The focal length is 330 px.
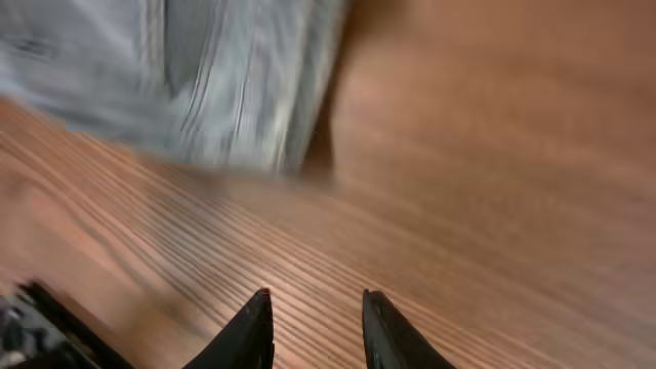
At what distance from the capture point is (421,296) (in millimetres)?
248

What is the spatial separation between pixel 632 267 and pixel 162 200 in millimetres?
390

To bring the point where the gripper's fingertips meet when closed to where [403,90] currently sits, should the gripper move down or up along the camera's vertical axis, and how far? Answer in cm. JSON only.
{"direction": "up", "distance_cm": 10.5}

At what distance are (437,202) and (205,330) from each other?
25.6cm

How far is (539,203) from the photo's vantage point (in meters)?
0.218

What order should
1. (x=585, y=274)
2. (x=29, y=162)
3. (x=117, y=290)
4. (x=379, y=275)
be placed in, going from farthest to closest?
(x=29, y=162) → (x=117, y=290) → (x=379, y=275) → (x=585, y=274)

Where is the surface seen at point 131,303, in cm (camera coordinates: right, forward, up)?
(-21.8, 37.2, -13.6)

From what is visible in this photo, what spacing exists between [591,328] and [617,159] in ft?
0.352

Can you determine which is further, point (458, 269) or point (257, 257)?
point (257, 257)

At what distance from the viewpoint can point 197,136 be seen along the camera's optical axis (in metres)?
0.322

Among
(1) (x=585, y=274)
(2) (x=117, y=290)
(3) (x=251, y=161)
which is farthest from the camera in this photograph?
(2) (x=117, y=290)

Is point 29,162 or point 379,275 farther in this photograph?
point 29,162

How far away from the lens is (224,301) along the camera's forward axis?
0.320 metres

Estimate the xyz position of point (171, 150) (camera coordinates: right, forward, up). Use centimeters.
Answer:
(-15.5, 33.5, 3.4)

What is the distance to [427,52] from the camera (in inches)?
9.61

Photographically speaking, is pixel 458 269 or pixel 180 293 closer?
pixel 458 269

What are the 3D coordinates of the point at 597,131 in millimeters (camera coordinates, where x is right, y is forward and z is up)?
(170, 206, 32)

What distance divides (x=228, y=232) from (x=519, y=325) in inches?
9.75

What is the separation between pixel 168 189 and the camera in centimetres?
34.5

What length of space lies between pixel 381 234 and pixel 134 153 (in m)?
0.285

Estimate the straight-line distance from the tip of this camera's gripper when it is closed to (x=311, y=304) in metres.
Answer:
0.201

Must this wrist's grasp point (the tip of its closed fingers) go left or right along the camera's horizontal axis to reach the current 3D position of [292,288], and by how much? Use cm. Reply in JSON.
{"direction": "left", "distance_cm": 2.8}

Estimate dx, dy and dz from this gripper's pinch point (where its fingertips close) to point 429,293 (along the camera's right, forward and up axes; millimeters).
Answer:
(78, 151, -47)

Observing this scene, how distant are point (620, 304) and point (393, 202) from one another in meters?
0.152

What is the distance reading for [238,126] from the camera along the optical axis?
1.004ft

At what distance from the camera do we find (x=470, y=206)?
0.234 meters

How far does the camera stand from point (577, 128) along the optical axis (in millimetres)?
210
